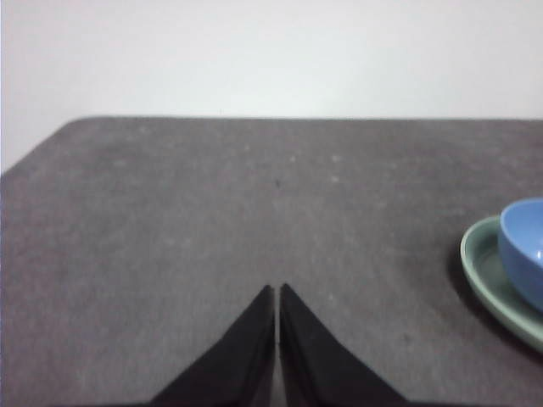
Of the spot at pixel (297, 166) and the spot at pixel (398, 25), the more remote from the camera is the spot at pixel (398, 25).
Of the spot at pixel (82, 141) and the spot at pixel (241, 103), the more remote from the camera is the spot at pixel (241, 103).
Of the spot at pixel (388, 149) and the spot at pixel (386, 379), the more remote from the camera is the spot at pixel (388, 149).
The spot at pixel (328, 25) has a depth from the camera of 64.3 centimeters.
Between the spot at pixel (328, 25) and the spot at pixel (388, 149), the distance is 23.3 centimeters.
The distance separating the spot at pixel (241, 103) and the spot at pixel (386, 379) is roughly 55.2 centimeters.
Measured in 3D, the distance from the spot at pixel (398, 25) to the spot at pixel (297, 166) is 33.0 centimeters.
